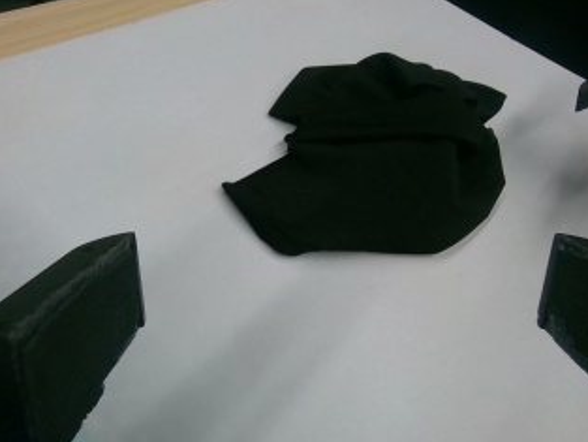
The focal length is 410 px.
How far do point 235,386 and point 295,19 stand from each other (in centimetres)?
39.8

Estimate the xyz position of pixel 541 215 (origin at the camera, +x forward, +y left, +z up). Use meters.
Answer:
(0.353, -0.219, 0.005)

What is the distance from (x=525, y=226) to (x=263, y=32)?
321 millimetres

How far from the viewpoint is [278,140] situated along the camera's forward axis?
13.62 inches

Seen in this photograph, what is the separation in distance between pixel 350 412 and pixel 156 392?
0.107 meters

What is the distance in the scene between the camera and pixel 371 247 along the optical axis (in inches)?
11.38

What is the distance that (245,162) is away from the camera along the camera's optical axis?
32.4 cm

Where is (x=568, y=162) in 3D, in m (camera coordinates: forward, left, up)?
(0.402, -0.277, 0.059)

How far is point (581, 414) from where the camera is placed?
0.830 ft

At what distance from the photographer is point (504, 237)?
330 millimetres

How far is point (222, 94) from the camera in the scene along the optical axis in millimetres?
364

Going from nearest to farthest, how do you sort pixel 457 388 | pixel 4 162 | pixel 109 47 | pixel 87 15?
pixel 457 388, pixel 4 162, pixel 109 47, pixel 87 15

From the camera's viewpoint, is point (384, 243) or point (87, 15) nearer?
point (384, 243)

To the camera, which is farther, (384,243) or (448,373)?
(384,243)

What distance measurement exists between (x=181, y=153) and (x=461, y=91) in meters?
0.218

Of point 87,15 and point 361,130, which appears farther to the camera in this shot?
point 87,15

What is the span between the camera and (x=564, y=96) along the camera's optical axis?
1.551 feet

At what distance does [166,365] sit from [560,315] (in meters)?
0.200

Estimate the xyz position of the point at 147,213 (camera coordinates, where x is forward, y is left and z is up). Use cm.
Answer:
(27.9, 9.9, 0.5)

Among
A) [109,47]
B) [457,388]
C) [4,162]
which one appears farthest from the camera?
[109,47]

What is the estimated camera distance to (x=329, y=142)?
1.007 feet

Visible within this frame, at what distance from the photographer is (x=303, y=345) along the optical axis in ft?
0.811

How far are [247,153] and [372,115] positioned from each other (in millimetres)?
103
